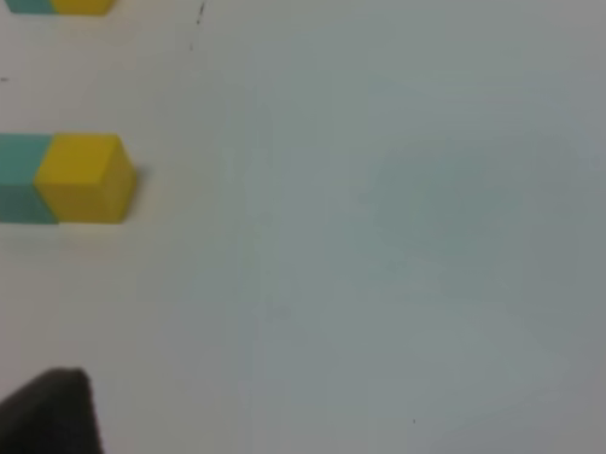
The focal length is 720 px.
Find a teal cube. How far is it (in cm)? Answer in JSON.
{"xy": [12, 157], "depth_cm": 44.0}
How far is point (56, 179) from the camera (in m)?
0.428
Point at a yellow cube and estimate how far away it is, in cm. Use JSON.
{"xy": [85, 178], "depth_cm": 42.7}
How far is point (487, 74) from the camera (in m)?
0.523
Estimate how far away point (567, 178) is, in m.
0.456
